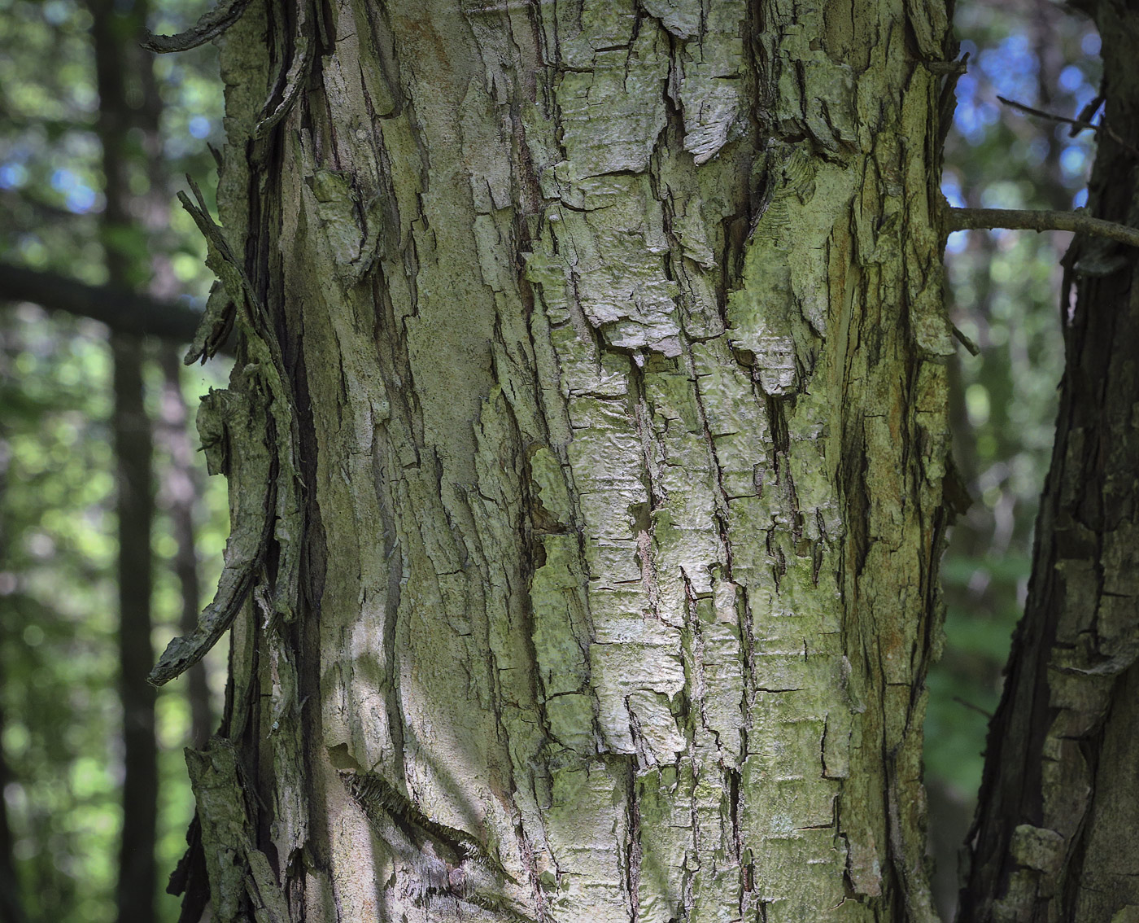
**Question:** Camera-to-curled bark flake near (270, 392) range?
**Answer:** 24.8 inches or so.

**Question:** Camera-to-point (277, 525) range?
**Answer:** 24.7 inches or so.

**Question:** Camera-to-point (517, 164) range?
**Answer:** 23.7 inches or so.

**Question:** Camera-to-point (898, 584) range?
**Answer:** 25.1 inches or so.

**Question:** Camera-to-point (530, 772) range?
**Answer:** 23.7 inches or so.

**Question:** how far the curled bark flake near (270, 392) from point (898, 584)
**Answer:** Close to 14.5 inches.

